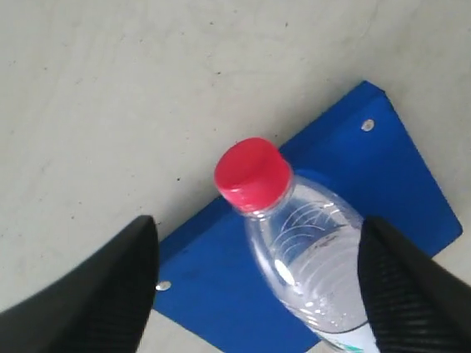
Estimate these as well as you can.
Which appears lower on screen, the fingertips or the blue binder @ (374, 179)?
The fingertips
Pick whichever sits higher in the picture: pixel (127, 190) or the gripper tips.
Pixel (127, 190)
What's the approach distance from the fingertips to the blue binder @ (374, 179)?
13.0 centimetres
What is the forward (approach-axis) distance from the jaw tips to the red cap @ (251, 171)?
5.9 centimetres
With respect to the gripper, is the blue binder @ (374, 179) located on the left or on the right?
Right
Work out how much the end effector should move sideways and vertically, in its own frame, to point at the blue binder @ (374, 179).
7.1 centimetres to the right, 4.4 centimetres down
